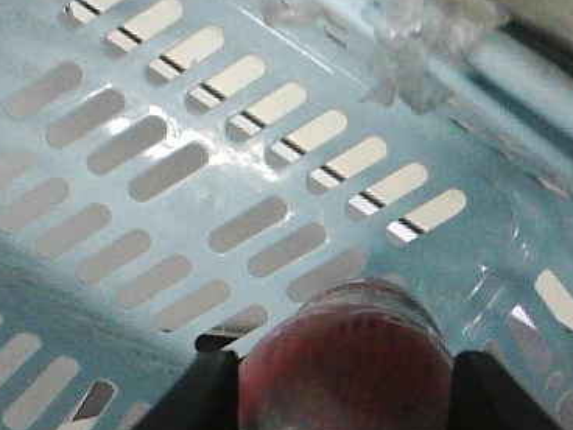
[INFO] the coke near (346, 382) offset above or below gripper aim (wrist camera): Up 0.006 m.
